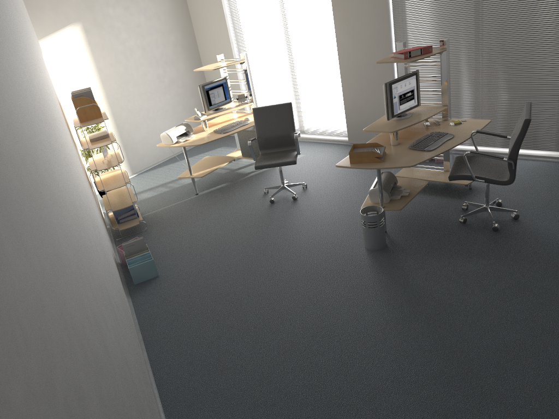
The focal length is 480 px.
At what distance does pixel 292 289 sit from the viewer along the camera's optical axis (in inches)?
164

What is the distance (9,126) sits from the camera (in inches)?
53.1

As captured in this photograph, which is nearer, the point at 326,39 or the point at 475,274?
the point at 475,274

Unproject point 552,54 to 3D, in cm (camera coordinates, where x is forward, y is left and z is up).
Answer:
(509, -287, 163)

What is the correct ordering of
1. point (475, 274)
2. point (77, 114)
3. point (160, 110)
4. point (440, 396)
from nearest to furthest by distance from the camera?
point (440, 396) < point (475, 274) < point (77, 114) < point (160, 110)

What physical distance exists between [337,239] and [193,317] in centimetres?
160

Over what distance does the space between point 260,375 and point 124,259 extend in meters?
2.36

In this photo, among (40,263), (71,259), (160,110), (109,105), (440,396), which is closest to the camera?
(40,263)

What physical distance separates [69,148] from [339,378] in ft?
8.86

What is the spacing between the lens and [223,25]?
770cm

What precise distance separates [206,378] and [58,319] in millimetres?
2534

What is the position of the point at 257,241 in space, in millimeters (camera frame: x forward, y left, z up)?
(5039, 224, -338)

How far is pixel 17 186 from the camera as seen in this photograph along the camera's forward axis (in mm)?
1144

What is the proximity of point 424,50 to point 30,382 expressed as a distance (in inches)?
188

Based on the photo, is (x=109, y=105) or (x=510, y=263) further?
(x=109, y=105)

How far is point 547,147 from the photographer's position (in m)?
5.53

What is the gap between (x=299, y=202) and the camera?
5705 mm

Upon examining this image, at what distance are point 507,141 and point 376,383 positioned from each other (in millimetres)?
3919

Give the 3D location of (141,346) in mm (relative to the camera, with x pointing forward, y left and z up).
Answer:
(3813, 1090, -1077)

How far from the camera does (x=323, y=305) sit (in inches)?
154

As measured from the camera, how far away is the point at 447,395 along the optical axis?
115 inches

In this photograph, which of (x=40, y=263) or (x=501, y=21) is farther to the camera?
(x=501, y=21)

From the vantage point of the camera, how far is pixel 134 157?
764 cm
